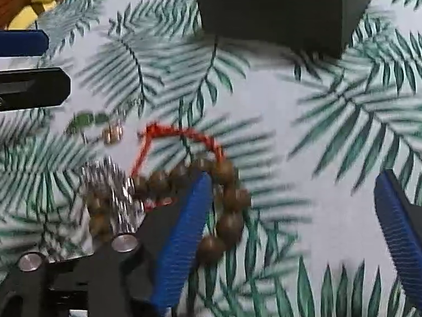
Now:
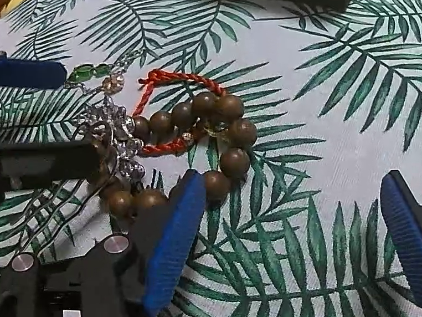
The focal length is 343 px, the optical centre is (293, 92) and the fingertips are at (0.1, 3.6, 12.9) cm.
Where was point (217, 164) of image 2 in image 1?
[214, 226]
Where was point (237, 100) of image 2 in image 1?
[232, 164]
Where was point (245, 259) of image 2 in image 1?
[240, 315]
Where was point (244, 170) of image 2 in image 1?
[239, 231]
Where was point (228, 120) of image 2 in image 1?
[224, 185]
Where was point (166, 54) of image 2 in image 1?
[164, 104]
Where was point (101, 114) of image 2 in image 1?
[102, 172]
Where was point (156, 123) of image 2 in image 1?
[155, 183]
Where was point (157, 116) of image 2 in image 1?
[156, 176]
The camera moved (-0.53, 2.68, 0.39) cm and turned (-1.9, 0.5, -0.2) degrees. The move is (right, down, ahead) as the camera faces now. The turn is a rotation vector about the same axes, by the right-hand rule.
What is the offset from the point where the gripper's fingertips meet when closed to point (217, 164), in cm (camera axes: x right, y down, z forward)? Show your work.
Match in image 1: (214, 226)
Lens distortion: too large to triangulate
Depth ≈ 15.9 cm
Right of the camera ≈ -3.6 cm
Down from the camera ≈ 3.5 cm
From the fingertips = (right, down, depth) − fingertips = (-3.6, 3.5, 15.9) − (0.1, 3.6, 12.9) = (-3.7, -0.1, 3.0) cm
Would the fingertips close on that exact spot? no
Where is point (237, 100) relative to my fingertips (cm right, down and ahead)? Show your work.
Match in image 1: (232, 164)
Lens distortion: small
With the camera's turn undone = (232, 164) rotated by (1.9, -0.5, 0.2) degrees = (229, 152)
Disparity in y = 152 − 100 = 52 px
Pixels from centre = 152 − 92 = 60 px
Depth = (focal length × move down − pixels from centre × move ahead) / disparity = (343 × 2.68 − 60 × 0.39) / 52 = (919.24 − 23.4) / 52 = 895.84 / 52 = 17.2 cm
Right of the camera = (x − centre x) × depth / focal length = (237 − 293) × 17.2 / 343 = -2.8 cm
Down from the camera = (y − centre y) × depth / focal length = (100 − 92) × 17.2 / 343 = 0.4 cm
From the fingertips = (right, down, depth) − fingertips = (-2.8, 0.4, 17.2) − (0.1, 3.6, 12.9) = (-2.9, -3.2, 4.3) cm
Would the fingertips close on that exact spot? no
